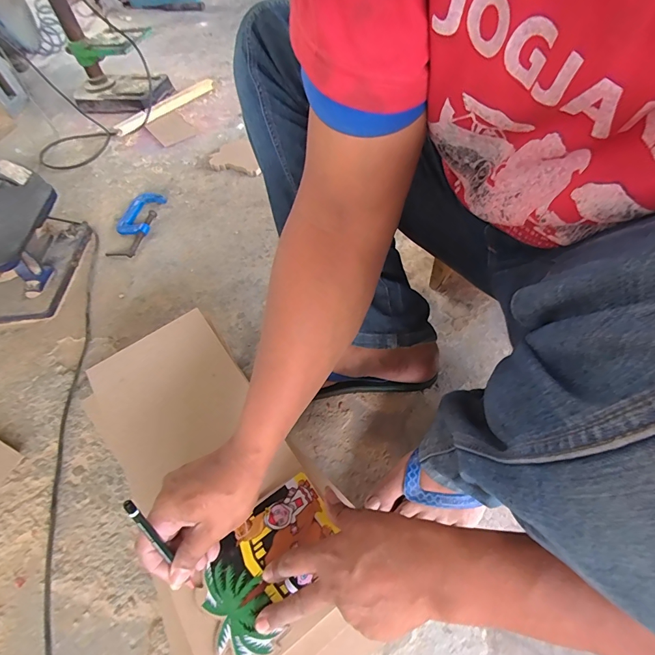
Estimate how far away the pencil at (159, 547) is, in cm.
34.5
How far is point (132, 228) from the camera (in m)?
0.824
